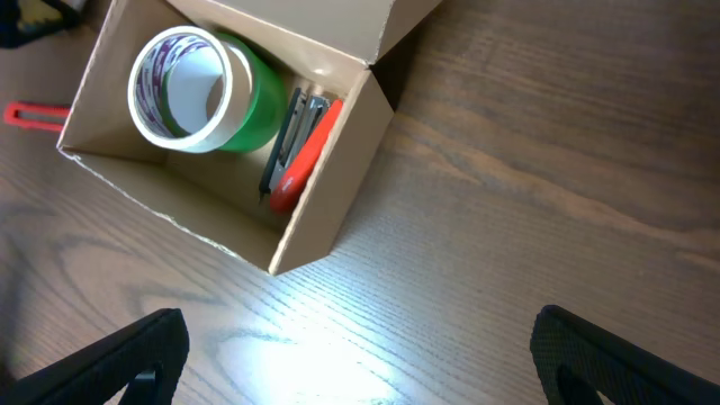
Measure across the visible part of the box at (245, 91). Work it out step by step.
Actual span ~ 20.5 cm
Edges: (101, 32), (377, 146)
Apparent span = sqrt((377 - 101)**2 + (146 - 32)**2) = 299 px
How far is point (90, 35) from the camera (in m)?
0.378
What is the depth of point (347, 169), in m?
0.250
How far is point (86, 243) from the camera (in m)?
0.373
